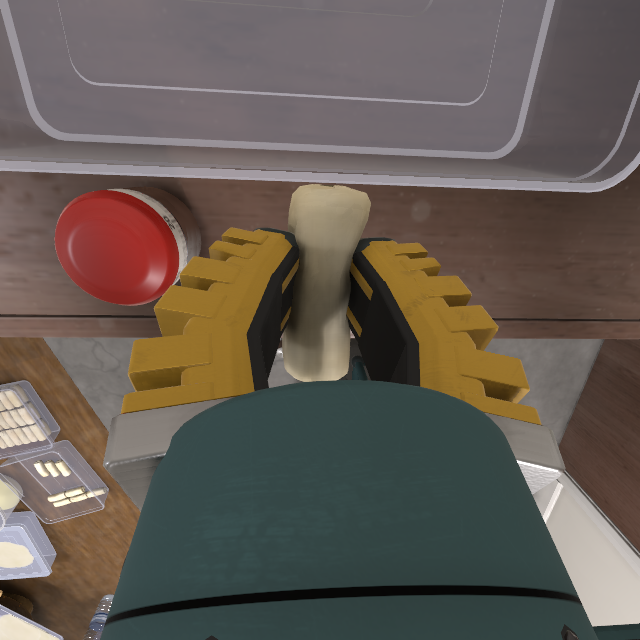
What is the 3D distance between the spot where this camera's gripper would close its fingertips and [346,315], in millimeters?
15

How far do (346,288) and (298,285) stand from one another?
17 millimetres

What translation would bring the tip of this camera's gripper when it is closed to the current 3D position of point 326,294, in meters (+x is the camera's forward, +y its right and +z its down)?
(-0.005, 0.001, 0.003)

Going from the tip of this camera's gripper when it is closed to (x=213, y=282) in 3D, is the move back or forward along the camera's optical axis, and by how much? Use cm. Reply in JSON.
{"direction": "back", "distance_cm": 3.0}

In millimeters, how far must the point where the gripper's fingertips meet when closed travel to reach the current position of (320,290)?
6

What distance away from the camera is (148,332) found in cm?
25.7

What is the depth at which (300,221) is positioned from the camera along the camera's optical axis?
0.105 m

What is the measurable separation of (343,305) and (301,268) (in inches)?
0.77

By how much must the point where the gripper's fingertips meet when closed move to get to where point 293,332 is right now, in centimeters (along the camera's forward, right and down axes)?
(0.3, -1.0, 1.6)

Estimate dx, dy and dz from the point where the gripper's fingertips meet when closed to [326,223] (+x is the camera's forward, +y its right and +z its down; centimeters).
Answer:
(-1.4, 0.1, -1.9)

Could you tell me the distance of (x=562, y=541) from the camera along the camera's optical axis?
1.419m

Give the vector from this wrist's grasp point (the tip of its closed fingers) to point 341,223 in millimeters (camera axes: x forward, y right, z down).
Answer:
(-13, 6, -19)

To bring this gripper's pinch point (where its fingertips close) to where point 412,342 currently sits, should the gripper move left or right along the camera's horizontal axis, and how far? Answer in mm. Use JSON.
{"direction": "right", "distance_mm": 22}

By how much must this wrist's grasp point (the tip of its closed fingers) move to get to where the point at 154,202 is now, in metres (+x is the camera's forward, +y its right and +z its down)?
(0.063, -0.091, -0.053)

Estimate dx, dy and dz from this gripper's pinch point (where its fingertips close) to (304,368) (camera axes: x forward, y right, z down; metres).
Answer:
(0.010, -0.007, 0.030)

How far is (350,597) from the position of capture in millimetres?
30

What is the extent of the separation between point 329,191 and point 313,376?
6.7 centimetres

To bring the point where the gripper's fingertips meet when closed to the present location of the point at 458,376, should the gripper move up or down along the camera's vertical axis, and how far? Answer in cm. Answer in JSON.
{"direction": "down", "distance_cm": 2.4}

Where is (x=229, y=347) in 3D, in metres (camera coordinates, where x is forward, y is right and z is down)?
(0.072, -0.020, 0.006)

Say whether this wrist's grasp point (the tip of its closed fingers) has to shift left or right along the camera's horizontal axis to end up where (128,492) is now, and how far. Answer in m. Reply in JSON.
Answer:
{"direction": "left", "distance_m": 0.034}
